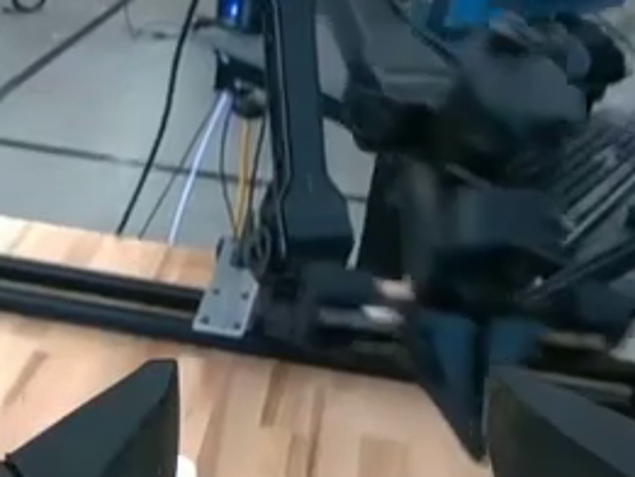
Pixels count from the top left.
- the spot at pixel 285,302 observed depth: 30 inches
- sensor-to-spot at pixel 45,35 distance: 165 inches
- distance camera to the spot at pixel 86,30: 172 inches
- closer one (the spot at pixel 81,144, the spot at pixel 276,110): the spot at pixel 276,110
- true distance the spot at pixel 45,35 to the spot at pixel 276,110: 154 inches
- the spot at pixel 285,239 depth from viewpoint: 27 inches
